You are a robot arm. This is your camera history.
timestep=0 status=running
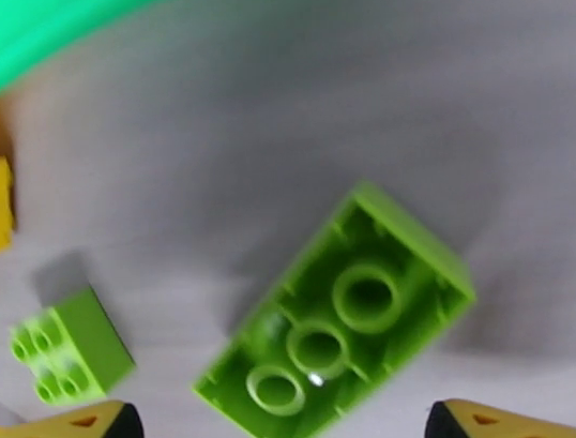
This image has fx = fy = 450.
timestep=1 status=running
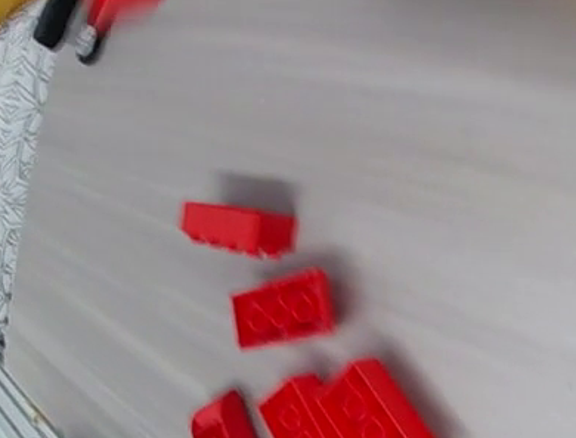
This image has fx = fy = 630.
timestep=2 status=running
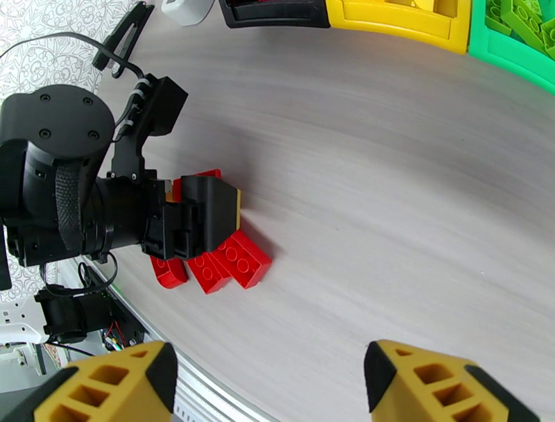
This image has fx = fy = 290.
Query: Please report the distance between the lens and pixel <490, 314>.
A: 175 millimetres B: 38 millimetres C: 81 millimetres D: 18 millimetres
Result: A
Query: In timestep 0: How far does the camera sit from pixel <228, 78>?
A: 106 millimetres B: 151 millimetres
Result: A
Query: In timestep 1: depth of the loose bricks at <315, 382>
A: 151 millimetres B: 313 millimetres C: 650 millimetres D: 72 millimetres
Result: B
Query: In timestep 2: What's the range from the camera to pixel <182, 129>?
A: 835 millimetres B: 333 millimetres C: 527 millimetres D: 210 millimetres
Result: B
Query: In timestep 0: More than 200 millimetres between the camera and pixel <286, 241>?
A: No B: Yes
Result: A
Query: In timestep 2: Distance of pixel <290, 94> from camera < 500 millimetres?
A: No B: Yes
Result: B
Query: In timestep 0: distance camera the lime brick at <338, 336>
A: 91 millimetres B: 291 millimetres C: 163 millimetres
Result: A
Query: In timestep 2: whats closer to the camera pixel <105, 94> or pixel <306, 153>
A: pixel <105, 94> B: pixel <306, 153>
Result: B
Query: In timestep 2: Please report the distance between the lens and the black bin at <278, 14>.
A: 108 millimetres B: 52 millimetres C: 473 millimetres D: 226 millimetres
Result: D
